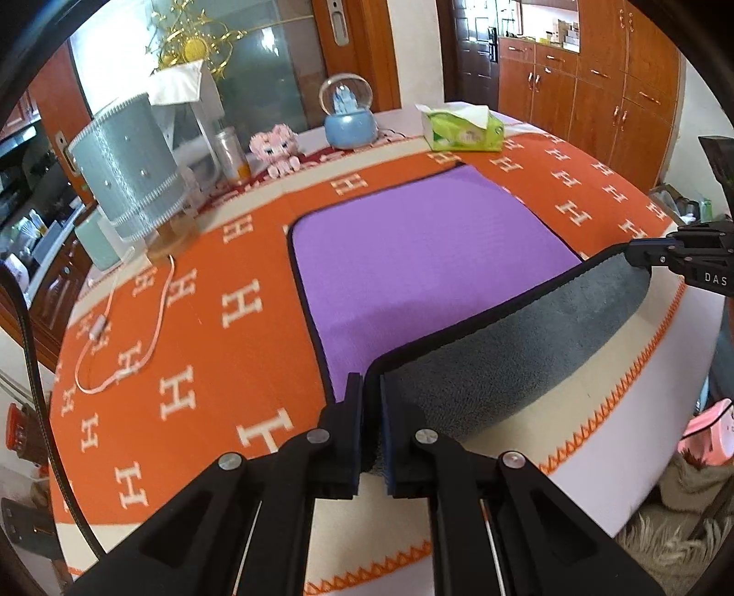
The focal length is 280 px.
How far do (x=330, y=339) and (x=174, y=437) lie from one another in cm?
17.3

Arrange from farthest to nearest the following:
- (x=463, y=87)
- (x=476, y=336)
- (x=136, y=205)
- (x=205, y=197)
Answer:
(x=463, y=87) > (x=205, y=197) > (x=136, y=205) > (x=476, y=336)

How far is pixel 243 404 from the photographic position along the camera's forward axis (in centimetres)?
20.3

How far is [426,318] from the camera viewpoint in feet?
0.746

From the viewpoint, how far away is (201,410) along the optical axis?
201 millimetres

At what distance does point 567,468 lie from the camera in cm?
13.6

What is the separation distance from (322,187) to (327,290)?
0.701 feet

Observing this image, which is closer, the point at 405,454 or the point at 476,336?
the point at 405,454

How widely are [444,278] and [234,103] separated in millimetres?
689

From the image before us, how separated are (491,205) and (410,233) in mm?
119

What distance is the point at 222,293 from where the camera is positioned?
286 millimetres

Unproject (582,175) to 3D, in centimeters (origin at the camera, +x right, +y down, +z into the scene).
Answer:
(39.7, -23.1, 37.2)

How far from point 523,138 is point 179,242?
685 mm

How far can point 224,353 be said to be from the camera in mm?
237

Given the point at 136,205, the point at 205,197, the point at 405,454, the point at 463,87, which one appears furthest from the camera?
the point at 463,87

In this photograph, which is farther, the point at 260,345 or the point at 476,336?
the point at 260,345

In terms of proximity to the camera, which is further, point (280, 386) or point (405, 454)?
point (280, 386)

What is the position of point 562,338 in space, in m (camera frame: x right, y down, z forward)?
(0.118, 0.023, 0.141)

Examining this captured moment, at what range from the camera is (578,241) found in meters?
0.269

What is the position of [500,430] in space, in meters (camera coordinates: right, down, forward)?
(0.094, 0.092, 0.166)

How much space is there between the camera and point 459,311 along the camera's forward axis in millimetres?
227

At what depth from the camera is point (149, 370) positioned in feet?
0.762

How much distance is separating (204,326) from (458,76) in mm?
3579
